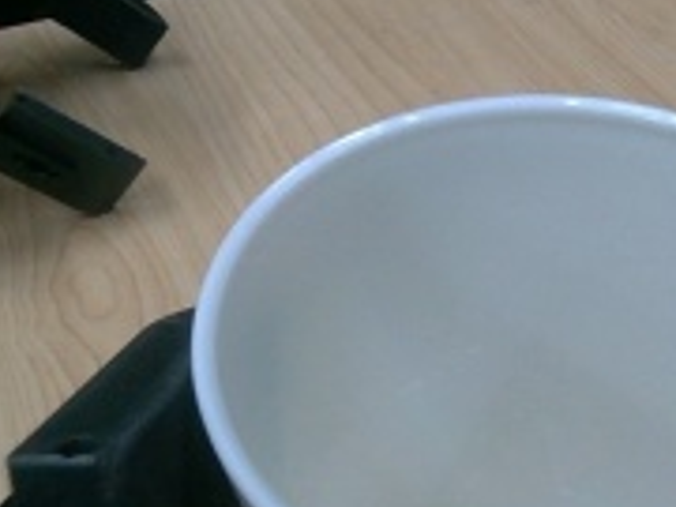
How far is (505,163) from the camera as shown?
0.099 meters

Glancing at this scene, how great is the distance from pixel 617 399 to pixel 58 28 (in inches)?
12.64

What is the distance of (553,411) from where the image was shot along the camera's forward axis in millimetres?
126

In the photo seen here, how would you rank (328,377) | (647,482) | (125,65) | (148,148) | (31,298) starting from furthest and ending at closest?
(125,65)
(148,148)
(31,298)
(647,482)
(328,377)

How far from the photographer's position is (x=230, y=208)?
0.266 m

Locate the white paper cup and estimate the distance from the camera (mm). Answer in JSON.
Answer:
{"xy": [580, 430], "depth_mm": 127}

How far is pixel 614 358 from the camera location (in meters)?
0.114

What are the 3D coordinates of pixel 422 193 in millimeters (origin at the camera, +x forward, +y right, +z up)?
(99, 10, 7)

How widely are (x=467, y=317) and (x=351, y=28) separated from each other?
0.260 m

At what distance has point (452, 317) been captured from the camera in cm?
11.3

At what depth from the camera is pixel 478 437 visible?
0.429ft

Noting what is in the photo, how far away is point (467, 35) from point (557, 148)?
25.5 cm

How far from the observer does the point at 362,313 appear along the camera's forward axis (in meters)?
0.102

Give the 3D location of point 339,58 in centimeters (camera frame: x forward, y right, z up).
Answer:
(33.3, 0.2, 7.7)

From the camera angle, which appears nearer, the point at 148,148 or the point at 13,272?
the point at 13,272

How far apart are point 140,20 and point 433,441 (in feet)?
0.811

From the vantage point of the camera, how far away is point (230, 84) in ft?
1.065

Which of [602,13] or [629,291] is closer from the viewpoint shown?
[629,291]
